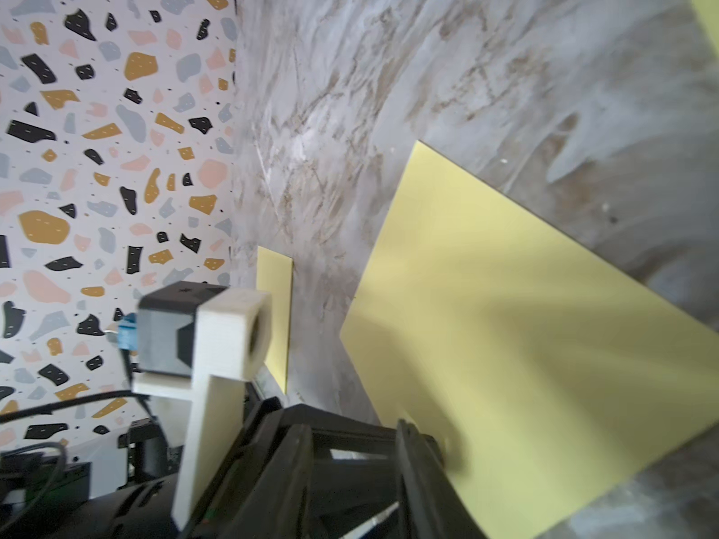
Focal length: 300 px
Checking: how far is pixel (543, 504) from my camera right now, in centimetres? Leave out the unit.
11.2
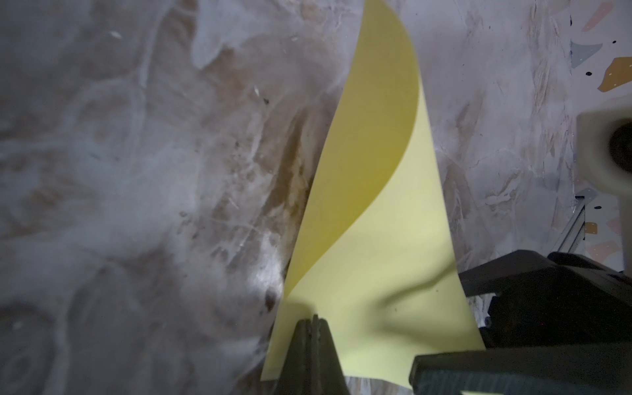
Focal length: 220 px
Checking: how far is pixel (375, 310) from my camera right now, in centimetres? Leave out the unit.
10.7
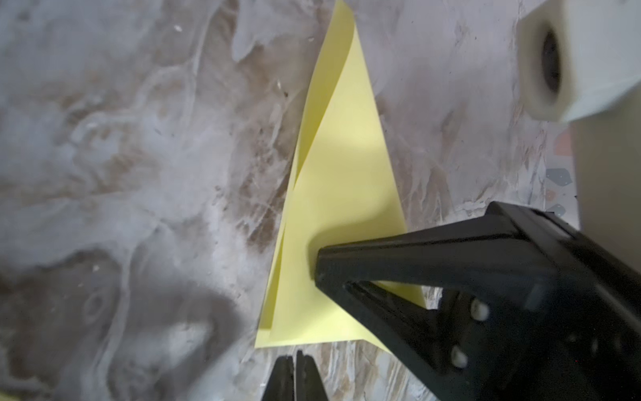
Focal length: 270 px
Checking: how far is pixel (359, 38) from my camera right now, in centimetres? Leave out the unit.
14.6
